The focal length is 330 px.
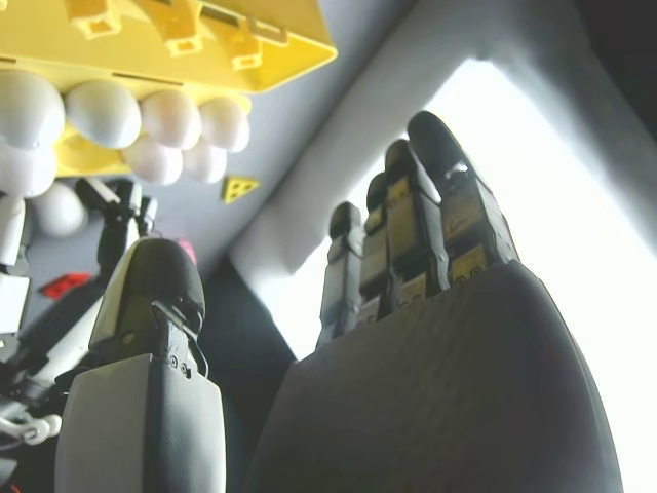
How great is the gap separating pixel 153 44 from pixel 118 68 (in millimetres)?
28

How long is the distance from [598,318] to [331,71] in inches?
14.39

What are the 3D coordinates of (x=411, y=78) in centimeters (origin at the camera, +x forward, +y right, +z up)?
(32.8, 6.2, 17.4)

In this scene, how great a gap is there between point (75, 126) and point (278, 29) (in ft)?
0.43

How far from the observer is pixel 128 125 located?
197 millimetres

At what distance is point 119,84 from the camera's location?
7.67 inches

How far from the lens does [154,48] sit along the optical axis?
199mm

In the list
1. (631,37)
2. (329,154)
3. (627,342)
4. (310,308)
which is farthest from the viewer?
(310,308)

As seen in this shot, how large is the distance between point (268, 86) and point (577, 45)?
25.8 cm

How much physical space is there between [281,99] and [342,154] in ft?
0.33

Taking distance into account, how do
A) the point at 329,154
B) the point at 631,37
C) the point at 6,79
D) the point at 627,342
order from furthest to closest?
1. the point at 329,154
2. the point at 627,342
3. the point at 631,37
4. the point at 6,79

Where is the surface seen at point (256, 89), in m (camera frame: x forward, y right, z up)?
(0.258, -0.071, 0.129)

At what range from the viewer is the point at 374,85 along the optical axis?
355 millimetres

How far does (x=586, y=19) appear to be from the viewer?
0.28m

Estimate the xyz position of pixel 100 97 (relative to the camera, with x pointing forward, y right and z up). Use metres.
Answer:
(0.185, -0.140, 0.090)

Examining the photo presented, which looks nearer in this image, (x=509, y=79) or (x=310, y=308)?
(x=509, y=79)

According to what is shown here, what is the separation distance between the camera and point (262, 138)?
365 millimetres

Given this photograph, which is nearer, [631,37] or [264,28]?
[264,28]

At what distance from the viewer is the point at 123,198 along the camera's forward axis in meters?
0.29

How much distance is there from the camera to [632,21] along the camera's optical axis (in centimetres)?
26.5

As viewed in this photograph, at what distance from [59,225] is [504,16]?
392 mm

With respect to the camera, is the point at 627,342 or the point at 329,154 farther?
the point at 329,154

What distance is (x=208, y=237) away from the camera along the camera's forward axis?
0.50 meters
